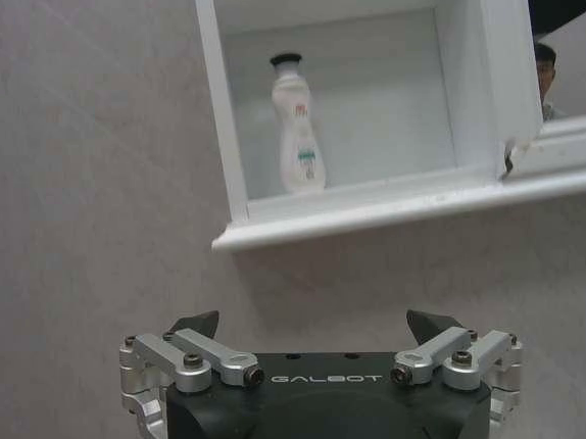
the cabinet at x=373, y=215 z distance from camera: 30.7 centimeters
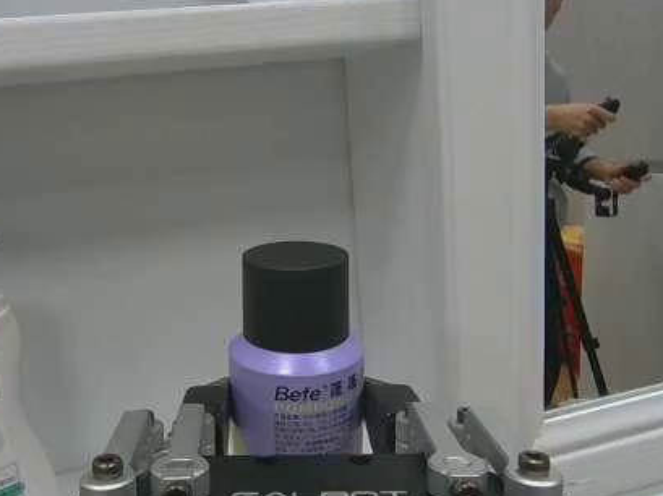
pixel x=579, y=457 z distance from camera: 30.4 centimeters
